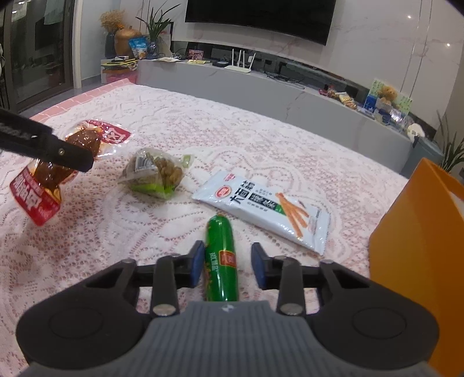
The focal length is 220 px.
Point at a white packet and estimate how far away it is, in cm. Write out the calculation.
Location: (255, 203)
Edges: (207, 181), (327, 234)
Size in the image = √((327 − 207)² + (234 − 181)²) = 131 px
True size ≈ 13.8 cm
Depth = focal length × true size ÷ size in the image = 220 × 13.8 ÷ 131 = 23.2 cm
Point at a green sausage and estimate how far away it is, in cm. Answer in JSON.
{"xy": [219, 258], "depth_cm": 13.5}
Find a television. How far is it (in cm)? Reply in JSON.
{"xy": [305, 18], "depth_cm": 111.8}
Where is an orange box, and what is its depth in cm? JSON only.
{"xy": [398, 241], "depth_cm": 14.8}
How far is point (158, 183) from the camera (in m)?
0.196
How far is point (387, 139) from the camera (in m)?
1.236
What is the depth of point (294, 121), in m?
1.508
